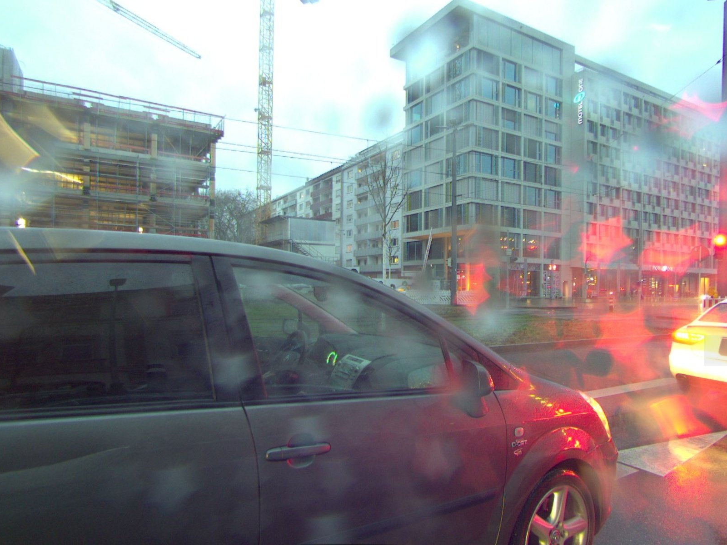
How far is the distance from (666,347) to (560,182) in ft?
213

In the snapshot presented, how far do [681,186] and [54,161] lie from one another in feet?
300

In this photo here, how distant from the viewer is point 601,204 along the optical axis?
66985 millimetres

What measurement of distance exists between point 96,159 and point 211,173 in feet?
33.3

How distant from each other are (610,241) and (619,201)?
5980 millimetres

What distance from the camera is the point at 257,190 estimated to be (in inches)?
2605

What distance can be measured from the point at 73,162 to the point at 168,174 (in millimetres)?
7438

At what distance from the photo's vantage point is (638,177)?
235 feet

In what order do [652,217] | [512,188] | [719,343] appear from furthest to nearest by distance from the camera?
[652,217], [512,188], [719,343]

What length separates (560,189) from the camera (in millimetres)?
64759

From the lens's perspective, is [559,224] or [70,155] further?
[559,224]

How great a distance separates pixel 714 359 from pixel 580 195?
65.5 metres

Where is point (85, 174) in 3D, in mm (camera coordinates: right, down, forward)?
(-24254, -8226, 38367)

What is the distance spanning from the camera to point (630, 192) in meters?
70.5

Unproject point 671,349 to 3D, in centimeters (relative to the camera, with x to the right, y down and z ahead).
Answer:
(391, 94, 580)

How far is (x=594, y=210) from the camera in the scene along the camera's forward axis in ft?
215

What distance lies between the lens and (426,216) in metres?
62.8

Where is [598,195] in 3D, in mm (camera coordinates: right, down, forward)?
(33979, -10636, 66073)

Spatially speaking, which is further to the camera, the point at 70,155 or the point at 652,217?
the point at 652,217

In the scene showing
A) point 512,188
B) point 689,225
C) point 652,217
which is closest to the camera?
point 512,188

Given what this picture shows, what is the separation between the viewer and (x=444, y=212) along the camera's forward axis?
5965 centimetres

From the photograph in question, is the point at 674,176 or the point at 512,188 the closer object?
the point at 512,188

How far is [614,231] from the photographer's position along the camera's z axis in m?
69.0
